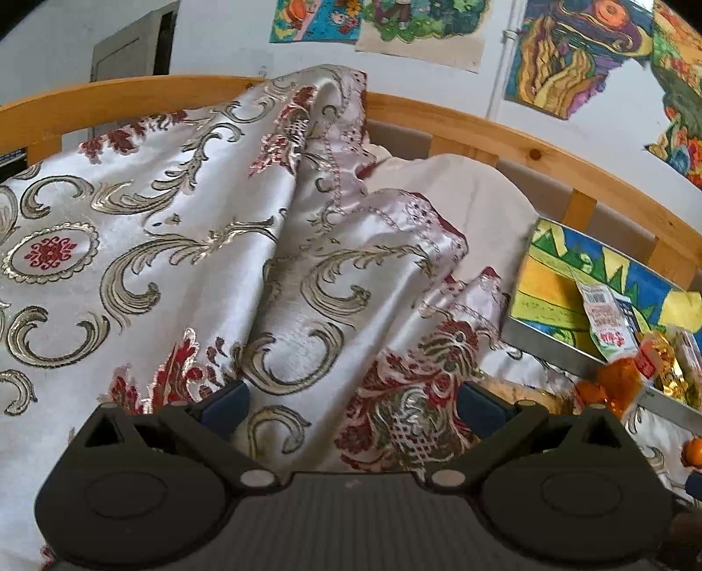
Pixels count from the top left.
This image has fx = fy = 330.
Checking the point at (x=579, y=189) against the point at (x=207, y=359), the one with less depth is the point at (x=207, y=359).
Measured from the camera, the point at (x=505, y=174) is 19 in away.
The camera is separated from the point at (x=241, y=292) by 7 in.
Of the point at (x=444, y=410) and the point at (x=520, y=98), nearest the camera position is the point at (x=444, y=410).
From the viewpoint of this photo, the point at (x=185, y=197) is 10 in away.
